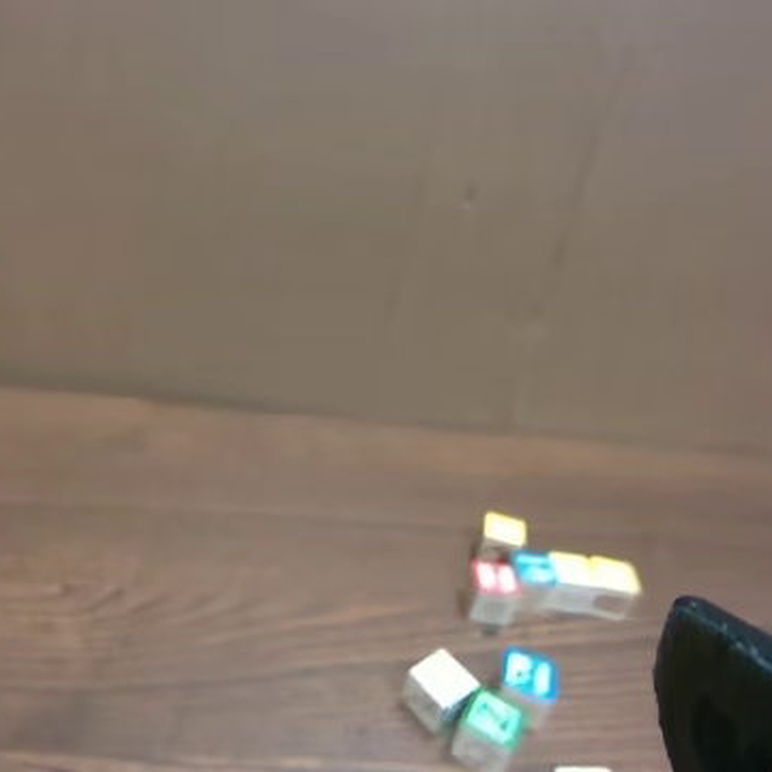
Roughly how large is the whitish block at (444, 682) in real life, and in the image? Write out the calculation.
Real size: about 4.1 cm
Endpoints: (413, 714), (462, 665)
Size in the image = sqrt((462 - 413)^2 + (714 - 665)^2) = 69 px
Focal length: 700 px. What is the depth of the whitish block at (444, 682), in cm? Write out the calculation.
Depth = focal length * real size / size in the image = 700 * 4.1 / 69 = 41.6 cm
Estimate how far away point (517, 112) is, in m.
0.57
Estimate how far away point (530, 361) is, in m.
0.69
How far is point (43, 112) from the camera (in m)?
0.56
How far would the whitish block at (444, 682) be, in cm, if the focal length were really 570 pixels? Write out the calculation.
Depth = focal length * real size / size in the image = 570 * 4.1 / 69 = 33.9 cm
